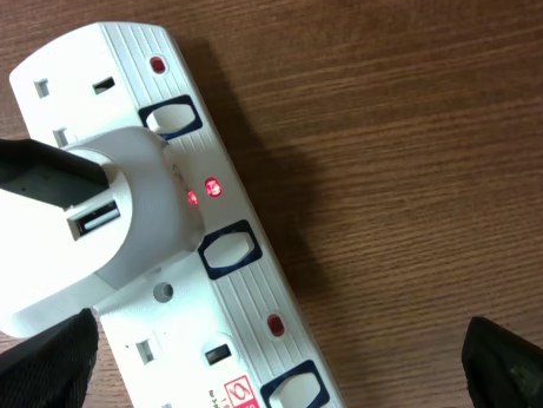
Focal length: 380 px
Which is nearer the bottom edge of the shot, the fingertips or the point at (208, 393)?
The point at (208, 393) is closer to the bottom edge than the fingertips.
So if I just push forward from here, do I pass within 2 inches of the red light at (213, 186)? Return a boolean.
true
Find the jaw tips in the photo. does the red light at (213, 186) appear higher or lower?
In the photo, the red light at (213, 186) appears higher than the jaw tips.
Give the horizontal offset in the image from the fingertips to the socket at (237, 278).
Best guess: 0.6 inches left.
